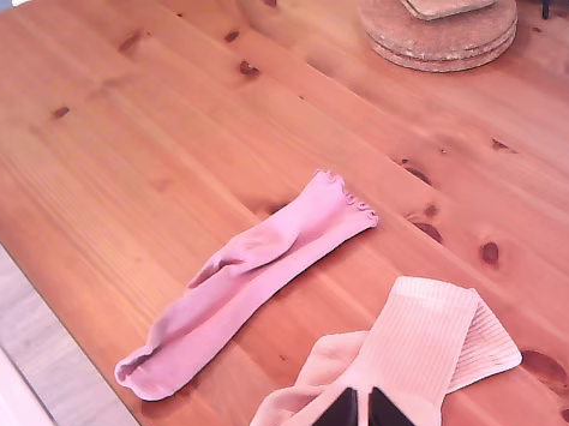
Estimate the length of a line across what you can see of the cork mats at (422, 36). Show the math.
Real span ≈ 16.5 cm
Endpoints: (369, 36), (514, 36)
Span in pixels = 514 - 369 = 145 px
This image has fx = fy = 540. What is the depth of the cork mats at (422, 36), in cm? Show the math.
Distance from the camera = focal length * real span / span in pixels = 540 * 16.5 / 145 = 61.4 cm
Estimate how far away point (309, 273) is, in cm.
45.3
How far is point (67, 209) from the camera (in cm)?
50.1
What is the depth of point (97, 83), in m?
0.609
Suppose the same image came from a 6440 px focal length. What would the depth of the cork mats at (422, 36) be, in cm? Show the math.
Distance from the camera = focal length * real span / span in pixels = 6440 * 16.5 / 145 = 732.8 cm
